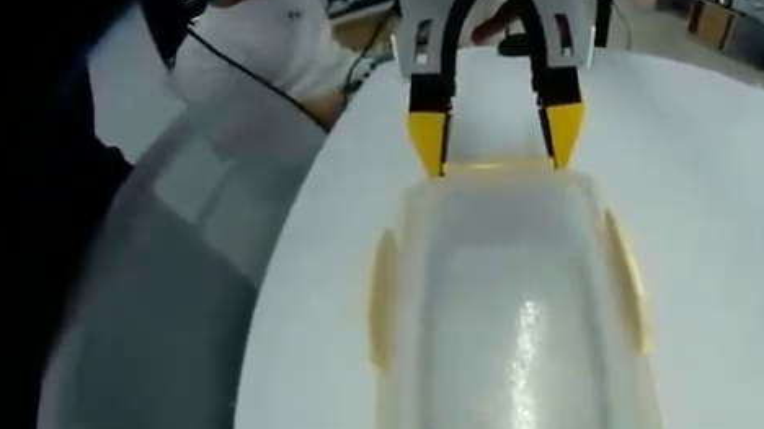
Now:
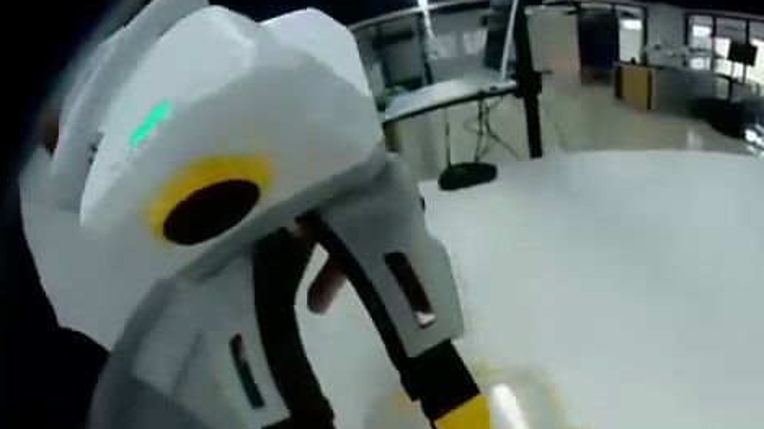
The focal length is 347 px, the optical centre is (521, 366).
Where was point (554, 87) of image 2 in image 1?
[626, 2]
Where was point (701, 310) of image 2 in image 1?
[746, 212]
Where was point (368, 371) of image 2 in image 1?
[405, 191]
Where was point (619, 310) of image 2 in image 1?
[669, 185]
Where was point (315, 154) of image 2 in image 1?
out of view
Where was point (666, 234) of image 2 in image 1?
[723, 142]
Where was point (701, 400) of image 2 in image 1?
[735, 284]
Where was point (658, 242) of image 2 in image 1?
[714, 145]
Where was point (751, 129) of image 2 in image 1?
out of view
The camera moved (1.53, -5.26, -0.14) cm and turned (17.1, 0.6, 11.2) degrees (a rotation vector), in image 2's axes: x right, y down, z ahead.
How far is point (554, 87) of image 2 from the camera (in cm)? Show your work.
In image 1: (626, 2)
Lens distortion: too large to triangulate
Depth: about 435.6 cm
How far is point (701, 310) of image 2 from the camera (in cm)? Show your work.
In image 1: (746, 212)
Lens distortion: too large to triangulate
Depth: about 30.9 cm
